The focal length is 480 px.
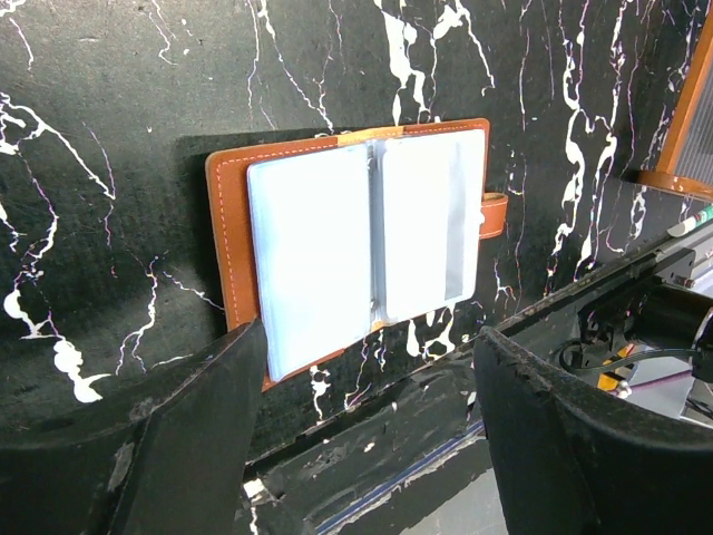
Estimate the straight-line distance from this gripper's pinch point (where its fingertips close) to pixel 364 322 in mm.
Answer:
90

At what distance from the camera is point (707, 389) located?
673mm

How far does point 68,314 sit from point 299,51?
13.0 centimetres

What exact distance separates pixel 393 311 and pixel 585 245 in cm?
20.2

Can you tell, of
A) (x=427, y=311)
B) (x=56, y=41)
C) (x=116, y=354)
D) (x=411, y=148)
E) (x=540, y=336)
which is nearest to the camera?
(x=56, y=41)

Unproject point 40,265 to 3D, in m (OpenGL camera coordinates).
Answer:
(-0.105, 0.001, -0.162)

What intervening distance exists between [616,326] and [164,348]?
0.383m

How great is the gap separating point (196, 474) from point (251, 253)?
0.104 metres

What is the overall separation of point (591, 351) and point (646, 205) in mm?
136

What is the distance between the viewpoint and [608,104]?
324 mm

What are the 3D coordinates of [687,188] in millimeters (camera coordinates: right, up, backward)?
(250, 59, -352)

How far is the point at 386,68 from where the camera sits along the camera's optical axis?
215 millimetres

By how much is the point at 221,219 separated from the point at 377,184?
77 mm

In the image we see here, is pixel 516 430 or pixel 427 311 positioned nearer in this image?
pixel 516 430

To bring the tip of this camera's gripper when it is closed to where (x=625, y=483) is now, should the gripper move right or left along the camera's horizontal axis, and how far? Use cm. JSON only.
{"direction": "right", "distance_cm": 3.0}

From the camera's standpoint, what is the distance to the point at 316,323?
216mm

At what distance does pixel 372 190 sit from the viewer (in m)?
0.223

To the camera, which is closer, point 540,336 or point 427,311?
point 427,311

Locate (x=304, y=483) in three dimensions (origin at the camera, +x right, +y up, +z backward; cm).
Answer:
(-2.9, -12.2, -27.1)

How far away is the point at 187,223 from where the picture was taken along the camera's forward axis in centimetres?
18.6

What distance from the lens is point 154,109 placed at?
0.167m

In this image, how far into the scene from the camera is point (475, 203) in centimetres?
25.1

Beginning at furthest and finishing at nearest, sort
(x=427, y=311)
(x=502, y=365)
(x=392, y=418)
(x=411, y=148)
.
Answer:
(x=392, y=418) > (x=427, y=311) > (x=411, y=148) > (x=502, y=365)

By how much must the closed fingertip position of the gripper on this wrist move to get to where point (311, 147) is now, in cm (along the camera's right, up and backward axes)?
(-2.1, 6.6, -4.2)

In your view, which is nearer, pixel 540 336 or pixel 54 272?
pixel 54 272

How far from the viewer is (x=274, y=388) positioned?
0.235m

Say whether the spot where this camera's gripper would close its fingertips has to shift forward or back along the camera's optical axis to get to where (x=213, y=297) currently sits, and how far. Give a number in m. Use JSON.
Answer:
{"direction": "forward", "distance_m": 0.052}
